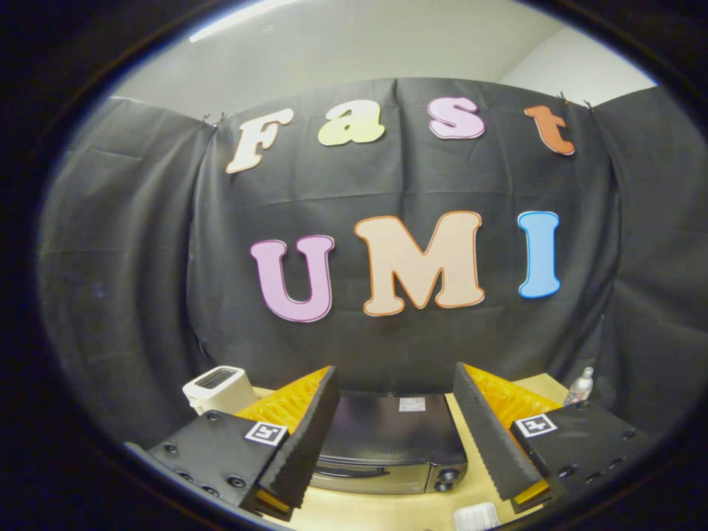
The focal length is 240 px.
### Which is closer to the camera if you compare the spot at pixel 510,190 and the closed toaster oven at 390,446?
the closed toaster oven at 390,446

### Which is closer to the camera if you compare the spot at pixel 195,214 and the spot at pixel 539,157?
the spot at pixel 539,157

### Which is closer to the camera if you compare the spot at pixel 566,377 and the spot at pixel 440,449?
the spot at pixel 440,449

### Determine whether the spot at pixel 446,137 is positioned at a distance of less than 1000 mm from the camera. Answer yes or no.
yes

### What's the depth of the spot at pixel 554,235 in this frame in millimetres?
565 mm

